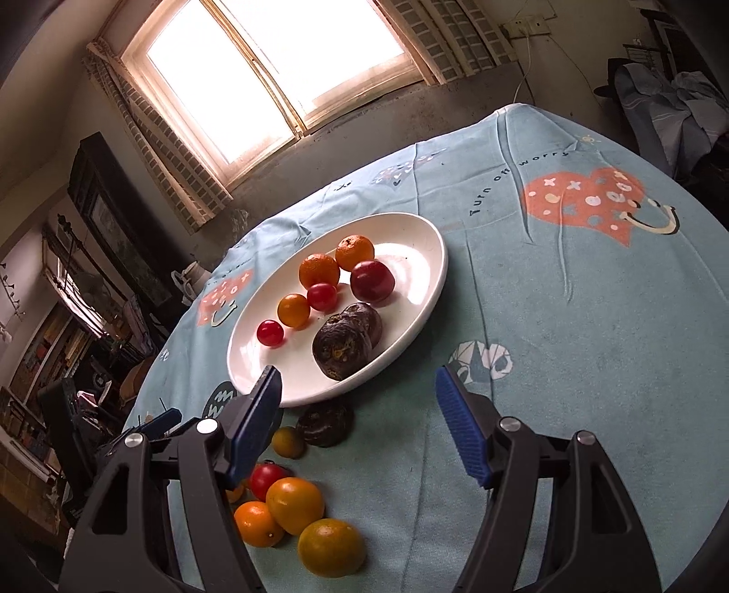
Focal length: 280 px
Q1. Between pixel [238, 470] and pixel [434, 421], which is further from where the shot was taken?
A. pixel [434, 421]
B. pixel [238, 470]
A1. A.

Q2. How much distance lies between the dark red plum seen at [372, 281] and pixel [389, 246], point to point?
A. 5.2 cm
B. 3.0 cm
C. 9.2 cm
D. 1.7 cm
A2. C.

Q3. Is the white oval plate seen at [410, 292] at a shallower depth than the red tomato seen at [267, 479]?
A. No
B. Yes
A3. A.

Q4. how far is the white oval plate seen at [410, 292] from the dark passion fruit seen at [325, 423] in real life
A. 13.4 cm
B. 3.1 cm
C. 6.5 cm
D. 27.9 cm
A4. A.

Q5. Is the dark passion fruit seen at [325, 423] out past 10 cm from the camera?
A. Yes
B. No
A5. A.

Q6. What's farther from the viewpoint: pixel [123, 341] or the dark red plum seen at [372, 281]?
A. the dark red plum seen at [372, 281]
B. pixel [123, 341]
A6. B.

Q7. What distance separates the red tomato seen at [267, 479] from pixel [238, 470]?
A. 13.4 cm
B. 20.7 cm
C. 5.7 cm
D. 8.7 cm
A7. A.

